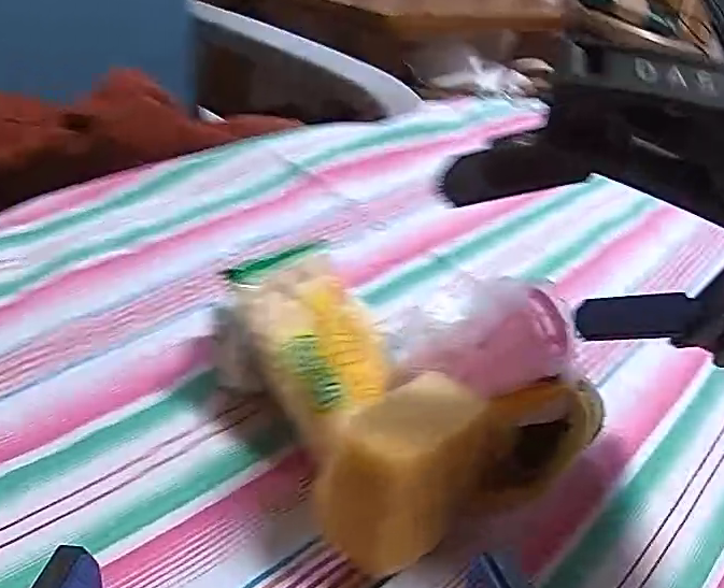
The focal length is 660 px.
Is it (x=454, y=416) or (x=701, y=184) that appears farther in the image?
(x=454, y=416)

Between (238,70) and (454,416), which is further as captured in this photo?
(238,70)

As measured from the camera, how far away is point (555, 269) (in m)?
0.435

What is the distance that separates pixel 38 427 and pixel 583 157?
24.8 centimetres

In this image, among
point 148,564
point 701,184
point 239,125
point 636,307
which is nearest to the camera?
point 701,184

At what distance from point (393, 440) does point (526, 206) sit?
13.34 inches

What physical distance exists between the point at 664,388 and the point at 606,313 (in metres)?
0.108

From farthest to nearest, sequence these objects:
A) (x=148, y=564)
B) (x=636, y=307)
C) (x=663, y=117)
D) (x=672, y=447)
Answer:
(x=672, y=447)
(x=636, y=307)
(x=148, y=564)
(x=663, y=117)

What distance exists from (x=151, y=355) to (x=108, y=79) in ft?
0.968

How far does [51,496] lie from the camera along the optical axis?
0.788 feet

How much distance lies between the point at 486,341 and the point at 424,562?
0.089 metres

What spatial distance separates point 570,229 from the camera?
484 mm

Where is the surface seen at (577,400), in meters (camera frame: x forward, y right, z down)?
(0.251, 0.086, 0.040)

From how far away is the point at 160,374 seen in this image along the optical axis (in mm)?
308

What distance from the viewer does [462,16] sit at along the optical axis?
99.8 centimetres

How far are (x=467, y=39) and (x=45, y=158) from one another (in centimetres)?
83.2

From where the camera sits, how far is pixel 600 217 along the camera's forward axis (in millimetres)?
509

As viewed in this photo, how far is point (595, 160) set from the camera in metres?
0.178

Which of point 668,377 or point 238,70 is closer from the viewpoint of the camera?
point 668,377

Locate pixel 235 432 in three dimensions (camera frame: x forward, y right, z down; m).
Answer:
(0.285, -0.056, 0.061)

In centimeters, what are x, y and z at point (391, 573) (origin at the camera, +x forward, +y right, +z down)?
(23.6, 1.3, 10.5)

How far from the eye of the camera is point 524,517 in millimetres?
265

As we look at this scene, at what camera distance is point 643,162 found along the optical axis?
175 millimetres
